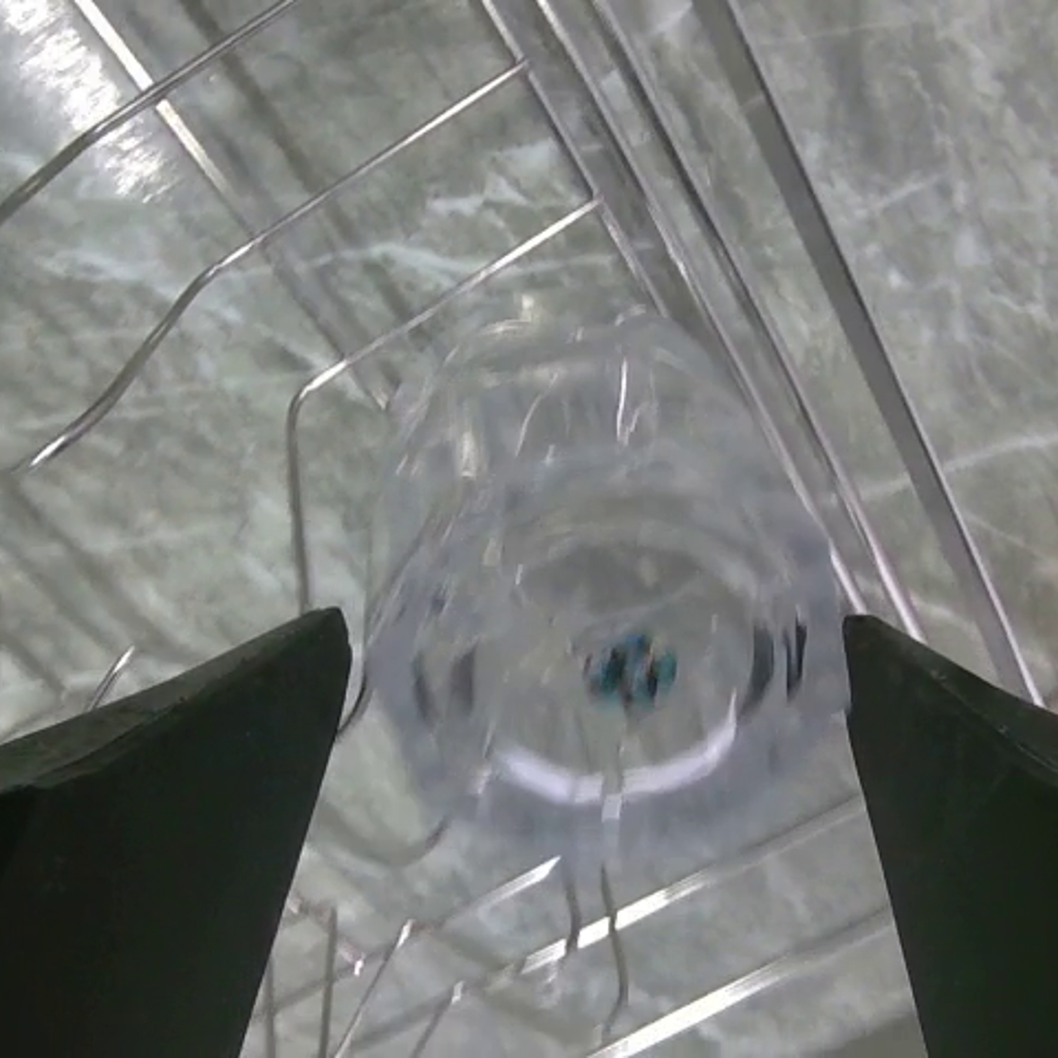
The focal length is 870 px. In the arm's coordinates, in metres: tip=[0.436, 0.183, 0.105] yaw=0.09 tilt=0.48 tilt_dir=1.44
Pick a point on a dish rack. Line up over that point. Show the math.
Dish rack: pixel (574, 65)
Going straight down, the gripper lands at: (565, 465)
Error right in the picture ≈ 0.005 m
Error up in the picture ≈ 0.095 m
Picture right, in the arm's axes = (cos(yaw), sin(yaw)) = (cos(0.09), sin(0.09)) = (0.996, 0.090)
Picture up, in the arm's axes = (-sin(yaw), cos(yaw)) = (-0.090, 0.996)
Move = error right * picture right + error up * picture up = 0.005 * (0.996, 0.090) + 0.095 * (-0.090, 0.996) = (-0.004, 0.095) m
Target = tip + move = (0.436, 0.183) + (-0.004, 0.095) = (0.432, 0.278) m
Distance to move = sqrt((-0.004)^2 + 0.095^2) = 0.095 m
Lined up to begin with (within 0.02 m)? 0.095 >= 0.02, so no
